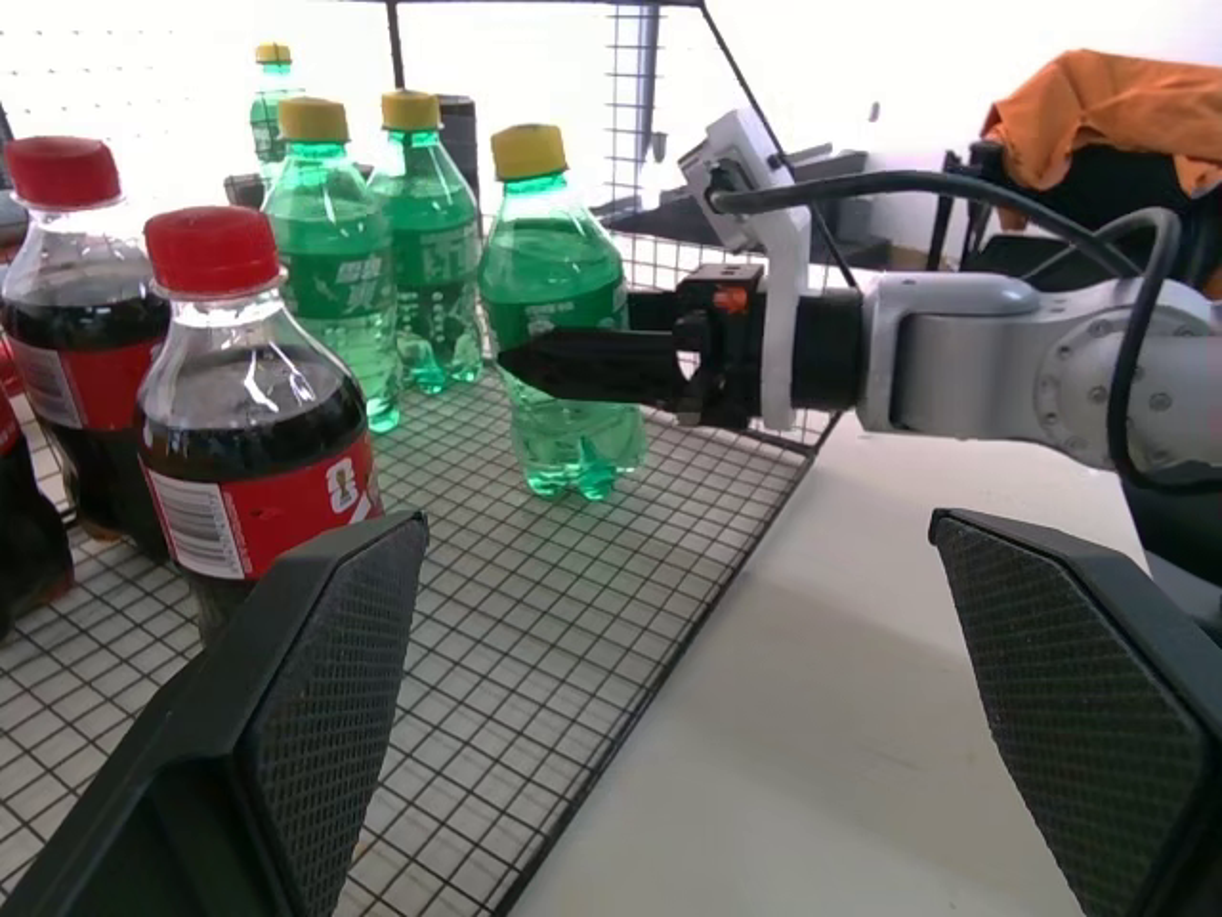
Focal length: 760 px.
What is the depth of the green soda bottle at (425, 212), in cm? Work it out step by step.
Actual size ≈ 15.7 cm
Edges: (404, 92), (455, 380)
Size in pixels = √((455 − 404)² + (380 − 92)²) = 292 px
Distance from the camera = focal length × actual size / size in pixels = 760 × 15.7 / 292 = 40.9 cm
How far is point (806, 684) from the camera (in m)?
0.273
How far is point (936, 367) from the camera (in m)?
0.263
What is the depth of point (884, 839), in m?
0.223
